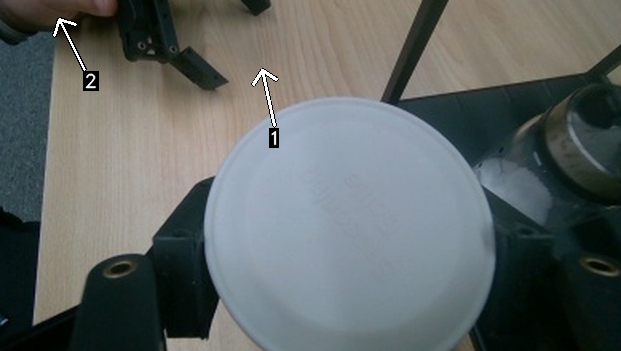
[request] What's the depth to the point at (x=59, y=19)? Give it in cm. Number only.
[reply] 25.8
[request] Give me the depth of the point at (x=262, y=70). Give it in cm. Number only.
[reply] 29.2
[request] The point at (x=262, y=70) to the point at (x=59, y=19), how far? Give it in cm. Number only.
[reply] 15.9
